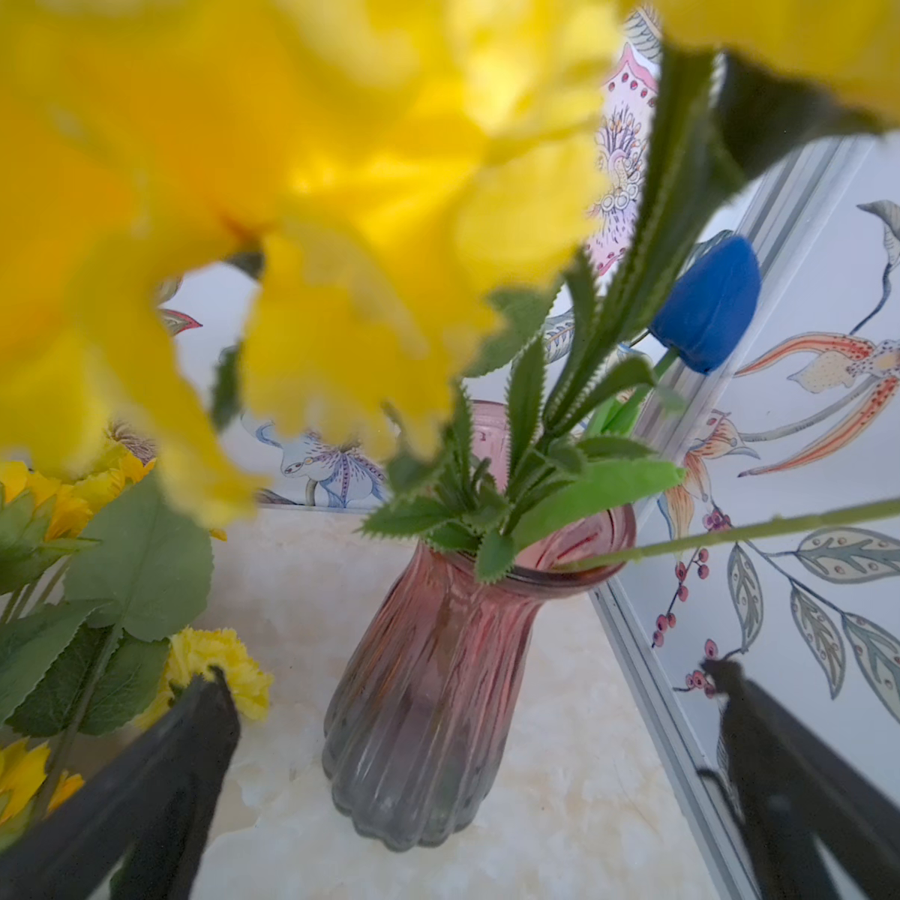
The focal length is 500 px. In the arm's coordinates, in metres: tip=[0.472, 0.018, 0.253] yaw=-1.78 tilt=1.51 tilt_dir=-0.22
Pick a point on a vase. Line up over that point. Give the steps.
Vase: at (424, 701)
Going straight down, the gripper lands: below the picture
Gap right in the picture ≈ 0.011 m
Gap up in the picture ≈ 0.090 m
Picture right, in the arm's axes = (cos(yaw), sin(yaw)) = (cos(-1.78), sin(-1.78)) = (-0.208, -0.978)
Picture up, in the arm's axes = (-sin(yaw), cos(yaw)) = (0.978, -0.208)
Move = gap right × picture right + gap up × picture up = 0.011 × (-0.208, -0.978) + 0.090 × (0.978, -0.208) = (0.086, -0.029) m
New position = tip + move = (0.472, 0.018) + (0.086, -0.029) = (0.558, -0.011) m
Length of the move = √(0.086² + (-0.029)²) = 0.091 m
Already lined up (within 0.02 m)? 0.091 ≥ 0.02, so no
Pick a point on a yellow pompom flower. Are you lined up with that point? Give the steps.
Yellow pompom flower: at (199, 648)
Going straight down, the gripper lands: below the picture
Gap right in the picture ≈ -0.110 m
Gap up in the picture ≈ 0.124 m
Picture right, in the arm's axes = (cos(yaw), sin(yaw)) = (cos(-1.78), sin(-1.78)) = (-0.208, -0.978)
Picture up, in the arm's axes = (-sin(yaw), cos(yaw)) = (0.978, -0.208)
Move = gap right × picture right + gap up × picture up = -0.110 × (-0.208, -0.978) + 0.124 × (0.978, -0.208) = (0.144, 0.082) m
New position = tip + move = (0.472, 0.018) + (0.144, 0.082) = (0.616, 0.100) m
Length of the move = √(0.144² + 0.082²) = 0.166 m
Lined up (within 0.02 m)? 0.166 ≥ 0.02, so no
